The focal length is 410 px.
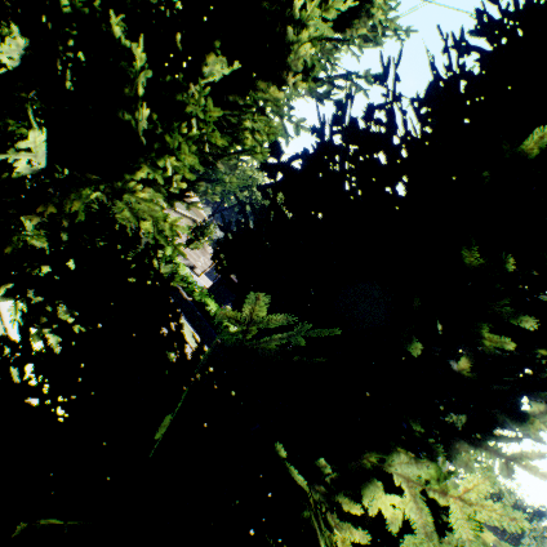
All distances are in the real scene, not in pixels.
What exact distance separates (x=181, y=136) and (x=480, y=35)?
177 inches

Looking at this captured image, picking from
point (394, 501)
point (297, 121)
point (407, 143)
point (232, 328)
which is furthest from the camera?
point (232, 328)

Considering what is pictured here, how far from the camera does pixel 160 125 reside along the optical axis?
6.46m

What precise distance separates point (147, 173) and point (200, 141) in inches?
49.1

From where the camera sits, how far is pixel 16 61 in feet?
30.9

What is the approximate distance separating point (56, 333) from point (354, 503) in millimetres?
2776

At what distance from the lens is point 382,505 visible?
2751 millimetres

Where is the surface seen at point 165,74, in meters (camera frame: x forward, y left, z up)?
(7.20, 1.84, 3.47)

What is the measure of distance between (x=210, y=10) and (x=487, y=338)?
267 inches

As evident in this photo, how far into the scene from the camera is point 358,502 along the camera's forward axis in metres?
3.07

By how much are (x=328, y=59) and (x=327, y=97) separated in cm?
97

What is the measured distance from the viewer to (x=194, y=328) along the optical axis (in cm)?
2599

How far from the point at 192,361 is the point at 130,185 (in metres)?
4.60

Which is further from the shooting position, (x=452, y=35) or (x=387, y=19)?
(x=387, y=19)

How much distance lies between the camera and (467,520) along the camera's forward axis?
7.96ft

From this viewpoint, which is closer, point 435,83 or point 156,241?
point 156,241

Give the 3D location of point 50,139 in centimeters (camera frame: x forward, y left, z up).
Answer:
(689, 356, 217)

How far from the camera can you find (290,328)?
128 inches

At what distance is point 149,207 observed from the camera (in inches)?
281

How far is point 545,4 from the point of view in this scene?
379 centimetres

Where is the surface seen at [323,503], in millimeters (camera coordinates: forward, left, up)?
(3023, -368, -1654)

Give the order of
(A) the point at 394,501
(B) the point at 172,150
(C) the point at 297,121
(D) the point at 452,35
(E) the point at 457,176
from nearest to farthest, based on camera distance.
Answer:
(A) the point at 394,501 < (E) the point at 457,176 < (D) the point at 452,35 < (B) the point at 172,150 < (C) the point at 297,121
